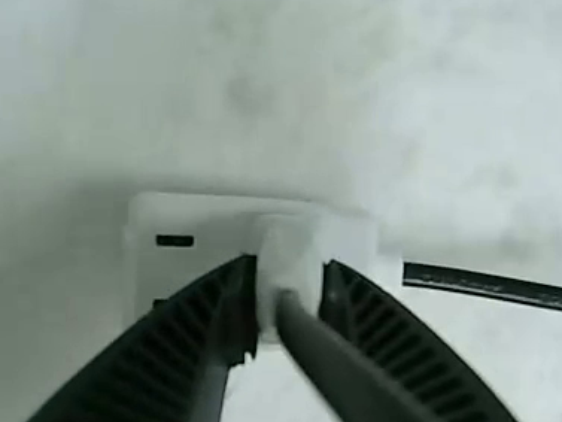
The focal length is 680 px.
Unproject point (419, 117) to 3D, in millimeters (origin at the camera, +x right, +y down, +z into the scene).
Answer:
(31, -21, 151)

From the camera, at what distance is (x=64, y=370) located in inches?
5.55

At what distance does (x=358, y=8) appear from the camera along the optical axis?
0.491 ft

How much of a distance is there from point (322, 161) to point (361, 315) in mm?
42

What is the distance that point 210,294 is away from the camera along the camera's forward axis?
0.399 feet

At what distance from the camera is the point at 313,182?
0.15m

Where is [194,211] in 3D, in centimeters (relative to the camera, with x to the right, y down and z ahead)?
(-1.8, 0.0, 14.1)

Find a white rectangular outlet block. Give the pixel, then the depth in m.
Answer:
(172, 234), 0.140 m

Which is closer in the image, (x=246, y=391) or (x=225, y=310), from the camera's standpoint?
(x=225, y=310)

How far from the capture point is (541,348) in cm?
15.4

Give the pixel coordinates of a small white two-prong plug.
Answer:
(289, 243)

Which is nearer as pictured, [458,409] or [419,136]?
[458,409]

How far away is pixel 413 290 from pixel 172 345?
6.3 centimetres

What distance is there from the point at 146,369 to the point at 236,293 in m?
0.02

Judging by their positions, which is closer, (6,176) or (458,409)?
(458,409)

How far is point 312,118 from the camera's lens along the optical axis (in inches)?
5.82

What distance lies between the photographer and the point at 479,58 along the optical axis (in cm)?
15.3

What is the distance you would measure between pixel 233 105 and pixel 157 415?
0.240ft

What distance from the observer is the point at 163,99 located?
0.14 meters
